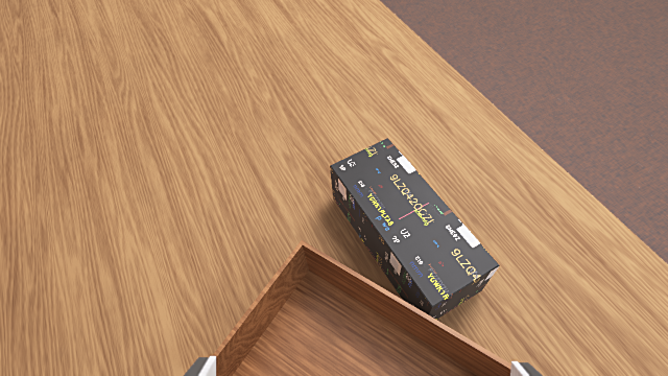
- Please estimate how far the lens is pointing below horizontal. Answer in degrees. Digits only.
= 55
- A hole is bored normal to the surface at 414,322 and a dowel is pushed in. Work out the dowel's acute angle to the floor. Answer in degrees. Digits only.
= 0
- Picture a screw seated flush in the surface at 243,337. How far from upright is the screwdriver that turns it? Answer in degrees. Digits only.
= 90
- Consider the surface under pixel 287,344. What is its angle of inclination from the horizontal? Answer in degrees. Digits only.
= 0
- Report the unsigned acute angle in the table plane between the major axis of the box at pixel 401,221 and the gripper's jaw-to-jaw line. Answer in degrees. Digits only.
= 60
